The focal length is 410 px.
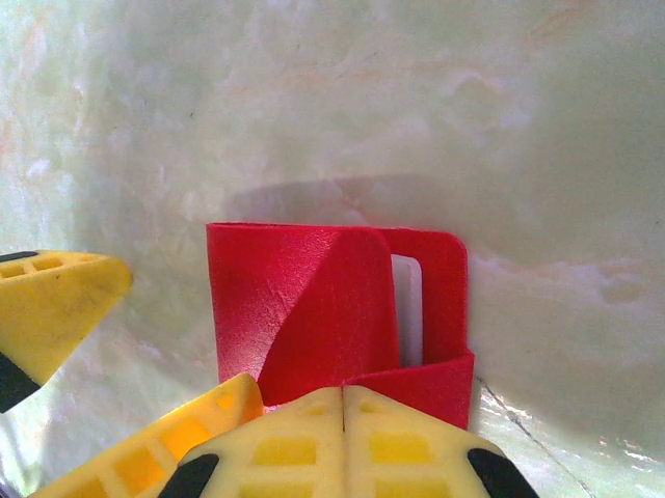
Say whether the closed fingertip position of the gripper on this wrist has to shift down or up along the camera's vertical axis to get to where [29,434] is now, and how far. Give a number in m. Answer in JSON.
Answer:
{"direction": "down", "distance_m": 0.099}

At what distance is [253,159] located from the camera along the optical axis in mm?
133

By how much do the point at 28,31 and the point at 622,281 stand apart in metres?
0.270

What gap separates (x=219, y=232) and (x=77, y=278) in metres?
0.084

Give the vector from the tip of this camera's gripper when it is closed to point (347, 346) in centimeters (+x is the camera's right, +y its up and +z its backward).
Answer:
(0.1, 1.2, -1.0)

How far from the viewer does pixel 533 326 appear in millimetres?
94

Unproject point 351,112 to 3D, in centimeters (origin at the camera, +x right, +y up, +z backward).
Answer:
(0.4, 3.8, -11.1)

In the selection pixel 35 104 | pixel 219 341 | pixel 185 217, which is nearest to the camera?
pixel 219 341

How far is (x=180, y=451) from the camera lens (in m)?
0.096

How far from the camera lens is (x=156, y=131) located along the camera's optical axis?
15.8 cm

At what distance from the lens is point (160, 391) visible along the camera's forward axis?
0.186 m

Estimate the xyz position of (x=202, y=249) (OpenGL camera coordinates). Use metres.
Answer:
(-0.051, 0.000, -0.154)

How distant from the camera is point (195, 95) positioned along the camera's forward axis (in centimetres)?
14.3

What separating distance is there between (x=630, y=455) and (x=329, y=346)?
7.1 centimetres

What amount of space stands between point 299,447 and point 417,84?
85 mm

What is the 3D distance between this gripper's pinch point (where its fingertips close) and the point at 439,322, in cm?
3.1

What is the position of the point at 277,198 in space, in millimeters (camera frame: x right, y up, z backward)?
(-18, 16, -130)

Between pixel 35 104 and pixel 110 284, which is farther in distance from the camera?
pixel 35 104

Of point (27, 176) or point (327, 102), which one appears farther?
point (27, 176)

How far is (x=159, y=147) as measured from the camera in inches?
6.25

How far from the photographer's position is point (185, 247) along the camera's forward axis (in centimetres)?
15.9

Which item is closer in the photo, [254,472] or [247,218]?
[254,472]

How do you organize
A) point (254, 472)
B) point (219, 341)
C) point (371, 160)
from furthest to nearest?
point (219, 341) → point (371, 160) → point (254, 472)

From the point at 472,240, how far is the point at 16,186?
0.266 meters

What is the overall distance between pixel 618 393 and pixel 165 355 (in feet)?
0.543

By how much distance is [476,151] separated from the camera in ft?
0.310

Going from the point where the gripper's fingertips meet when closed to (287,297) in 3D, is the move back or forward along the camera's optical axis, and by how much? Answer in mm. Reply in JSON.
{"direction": "forward", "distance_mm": 18}
